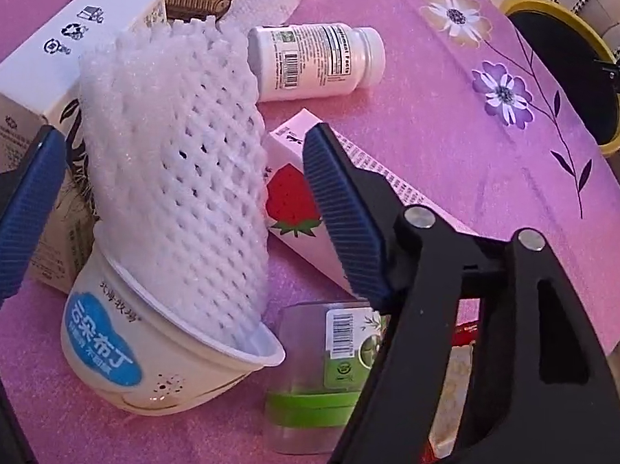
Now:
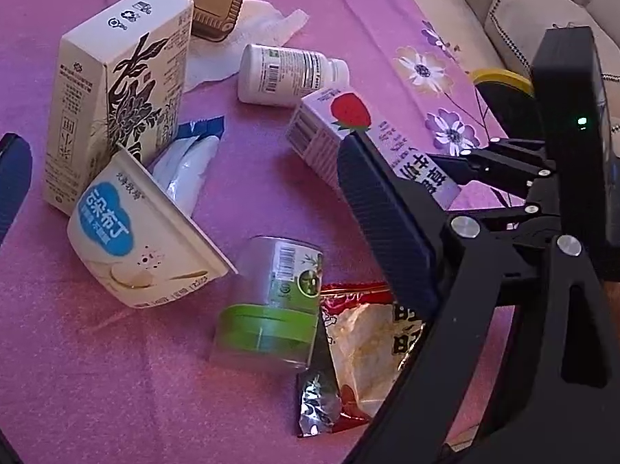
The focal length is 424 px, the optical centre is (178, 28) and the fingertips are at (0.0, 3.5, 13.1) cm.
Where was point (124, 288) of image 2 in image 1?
[145, 410]
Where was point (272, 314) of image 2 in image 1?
[332, 402]
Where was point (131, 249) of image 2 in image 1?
[141, 379]
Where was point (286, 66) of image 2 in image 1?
[306, 52]
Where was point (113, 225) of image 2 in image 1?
[111, 353]
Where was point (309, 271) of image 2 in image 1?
[371, 337]
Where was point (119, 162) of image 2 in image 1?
[99, 265]
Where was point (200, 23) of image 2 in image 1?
[187, 8]
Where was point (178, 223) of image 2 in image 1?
[190, 344]
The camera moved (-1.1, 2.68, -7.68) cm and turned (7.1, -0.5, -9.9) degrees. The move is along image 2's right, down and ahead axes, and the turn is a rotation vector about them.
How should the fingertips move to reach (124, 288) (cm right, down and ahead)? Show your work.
Match in image 1: (145, 410)
Lens distortion: too large to triangulate
Depth by eye ≈ 16.4 cm
Right of the camera ≈ -2.4 cm
Down from the camera ≈ 11.7 cm
Offset = (right, down, depth) - fingertips = (-2.4, 11.7, 16.4) - (0.0, 3.5, 13.1) = (-2.4, 8.2, 3.3) cm
If I closed now, would that point be between the fingertips? no
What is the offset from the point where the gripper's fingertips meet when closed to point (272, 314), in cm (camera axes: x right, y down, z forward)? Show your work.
Match in image 1: (332, 402)
Lens distortion: too large to triangulate
Depth by eye ≈ 16.2 cm
Right of the camera ≈ 4.4 cm
Down from the camera ≈ 13.4 cm
Offset = (right, down, depth) - fingertips = (4.4, 13.4, 16.2) - (0.0, 3.5, 13.1) = (4.4, 9.9, 3.1) cm
If I closed now, would that point be between the fingertips? no
